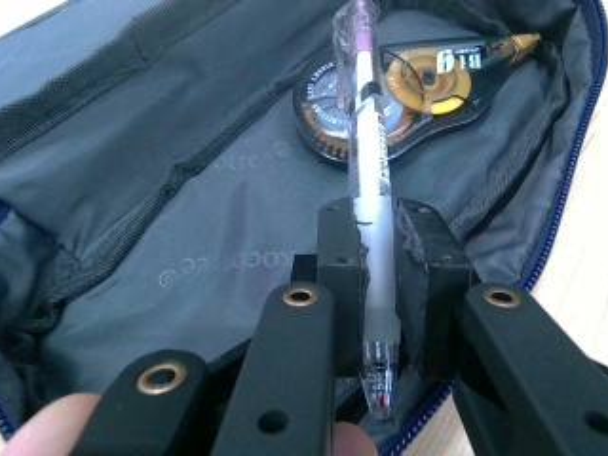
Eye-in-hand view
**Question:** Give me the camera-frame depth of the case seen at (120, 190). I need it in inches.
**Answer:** The depth is 5.6 inches.

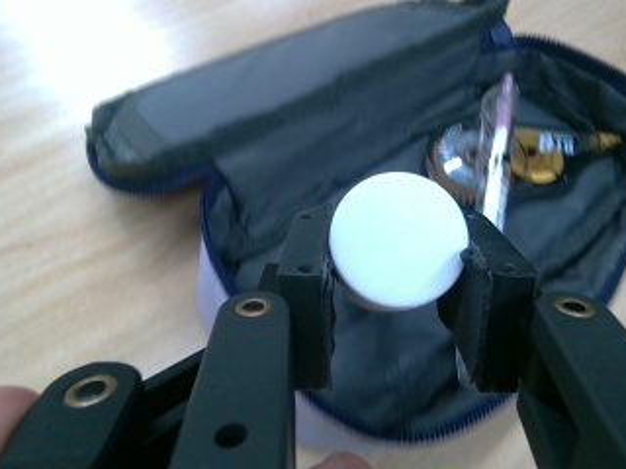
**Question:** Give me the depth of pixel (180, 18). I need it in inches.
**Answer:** The depth is 11.3 inches.

